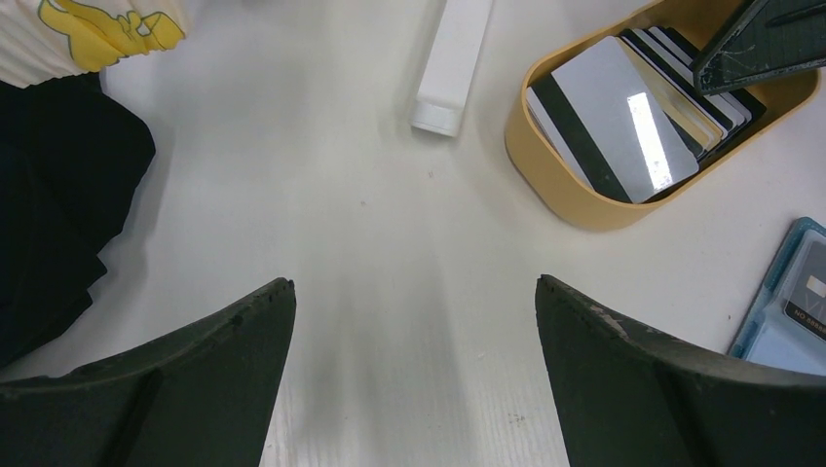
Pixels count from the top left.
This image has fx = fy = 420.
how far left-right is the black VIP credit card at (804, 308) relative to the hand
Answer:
right by 211 mm
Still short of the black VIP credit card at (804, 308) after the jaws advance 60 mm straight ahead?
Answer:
no
